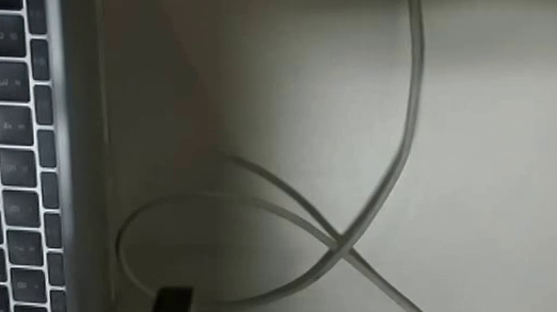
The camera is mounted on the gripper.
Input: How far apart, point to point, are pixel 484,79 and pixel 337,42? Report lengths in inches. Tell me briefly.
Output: Between pixel 484,79 and pixel 337,42, the distance is 2.4 in.
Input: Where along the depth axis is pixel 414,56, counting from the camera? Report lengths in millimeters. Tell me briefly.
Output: The depth of pixel 414,56 is 317 mm.
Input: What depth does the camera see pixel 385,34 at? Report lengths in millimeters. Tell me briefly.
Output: From the lens, pixel 385,34 is about 319 mm away.
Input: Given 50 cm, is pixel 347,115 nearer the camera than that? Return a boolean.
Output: true
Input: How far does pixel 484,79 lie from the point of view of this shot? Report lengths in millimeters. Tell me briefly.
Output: From the viewpoint of this photo, pixel 484,79 is 318 mm away.
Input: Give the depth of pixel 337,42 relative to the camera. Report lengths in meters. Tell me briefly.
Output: Pixel 337,42 has a depth from the camera of 0.322 m.
